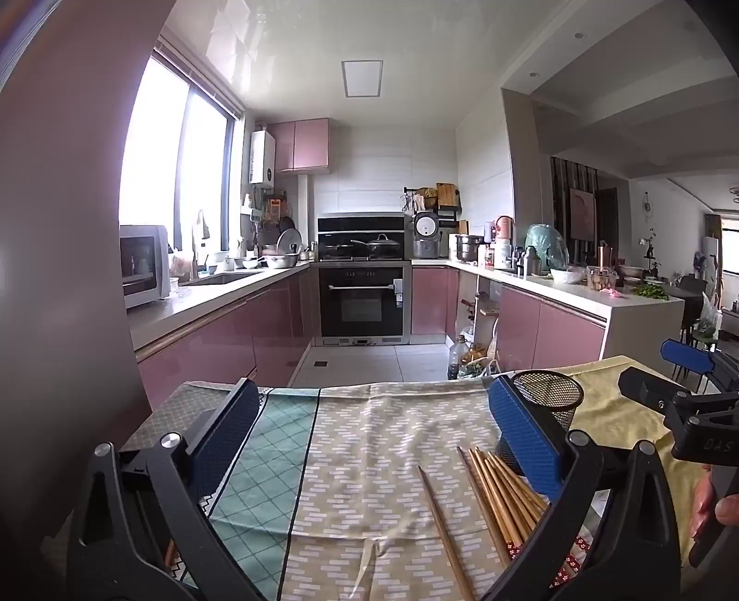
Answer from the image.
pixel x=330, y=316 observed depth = 101.1 in
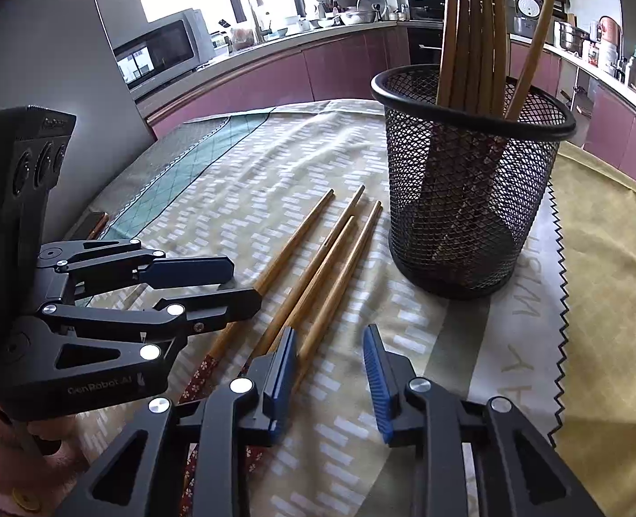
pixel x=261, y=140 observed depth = 11.8 in
